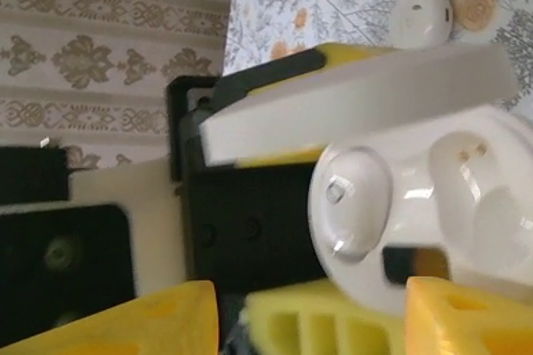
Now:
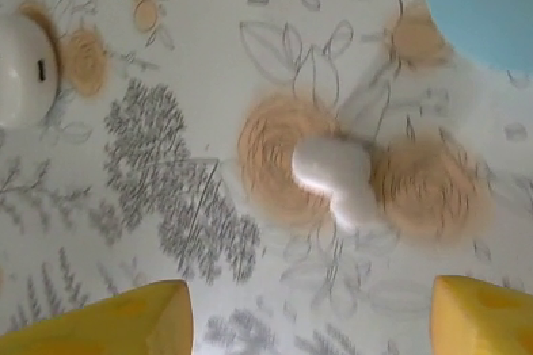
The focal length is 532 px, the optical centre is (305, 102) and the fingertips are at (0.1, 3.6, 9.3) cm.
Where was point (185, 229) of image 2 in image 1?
out of view
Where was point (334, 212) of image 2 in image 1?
out of view
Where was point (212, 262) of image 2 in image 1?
out of view
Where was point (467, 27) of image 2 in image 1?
out of view
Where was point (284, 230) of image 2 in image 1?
out of view
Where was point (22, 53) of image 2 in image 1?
[436, 4]
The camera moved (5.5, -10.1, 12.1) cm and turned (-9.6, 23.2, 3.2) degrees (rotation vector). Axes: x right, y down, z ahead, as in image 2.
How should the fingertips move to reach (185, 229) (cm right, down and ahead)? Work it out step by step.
Same point in image 1: out of view, so can't triangulate
Estimated depth ≈ 18.7 cm
Right of the camera = (x − centre x) × depth / focal length = (185 − 305) × 18.7 / 532 = -4.2 cm
Down from the camera = (y − centre y) × depth / focal length = (229 − 102) × 18.7 / 532 = 4.5 cm
From the fingertips = (right, down, depth) − fingertips = (-4.2, 4.5, 18.7) − (0.1, 3.6, 9.3) = (-4.3, 0.9, 9.4) cm
Would the fingertips close on that exact spot? no
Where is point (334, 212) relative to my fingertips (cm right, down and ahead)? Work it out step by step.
Same point in image 1: out of view, so can't triangulate
Estimated depth ≈ 13.8 cm
Right of the camera = (x − centre x) × depth / focal length = (334 − 305) × 13.8 / 532 = 0.8 cm
Down from the camera = (y − centre y) × depth / focal length = (212 − 102) × 13.8 / 532 = 2.9 cm
From the fingertips = (right, down, depth) − fingertips = (0.8, 2.9, 13.8) − (0.1, 3.6, 9.3) = (0.7, -0.7, 4.5) cm
Would the fingertips close on that exact spot? no
